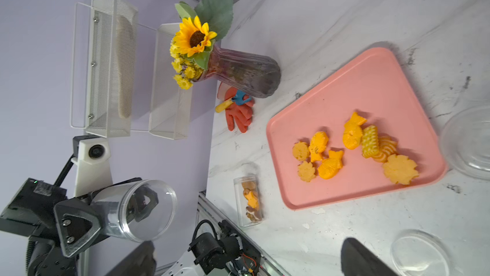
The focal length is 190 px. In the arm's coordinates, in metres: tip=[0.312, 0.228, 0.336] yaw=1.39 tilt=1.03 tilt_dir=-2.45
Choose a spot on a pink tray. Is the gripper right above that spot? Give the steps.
Pink tray: at (368, 87)
Spot straight below the gripper: (415, 193)
Gap right in the image ≈ -0.048 m
Gap up in the image ≈ 0.165 m
Image right, in the arm's axes = (cos(yaw), sin(yaw)) = (cos(1.39), sin(1.39)) = (0.180, 0.984)
Image up, in the arm's axes = (-sin(yaw), cos(yaw)) = (-0.984, 0.180)
Move = gap right × image right + gap up × image up = -0.048 × (0.180, 0.984) + 0.165 × (-0.984, 0.180) = (-0.171, -0.018) m
Target = tip + move = (0.312, 0.228) + (-0.171, -0.018) = (0.141, 0.210) m
Length of the move = √((-0.171)² + (-0.018)²) = 0.172 m
Lined up (within 0.02 m)? 0.172 ≥ 0.02, so no
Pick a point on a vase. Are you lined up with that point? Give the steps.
Vase: at (251, 72)
Spot straight below the gripper: (415, 193)
Gap right in the image ≈ -0.265 m
Gap up in the image ≈ 0.242 m
Image right, in the arm's axes = (cos(yaw), sin(yaw)) = (cos(1.39), sin(1.39)) = (0.180, 0.984)
Image up, in the arm's axes = (-sin(yaw), cos(yaw)) = (-0.984, 0.180)
Move = gap right × image right + gap up × image up = -0.265 × (0.180, 0.984) + 0.242 × (-0.984, 0.180) = (-0.286, -0.217) m
Target = tip + move = (0.312, 0.228) + (-0.286, -0.217) = (0.026, 0.011) m
Length of the move = √((-0.286)² + (-0.217)²) = 0.359 m
Lined up (within 0.02 m)? 0.359 ≥ 0.02, so no
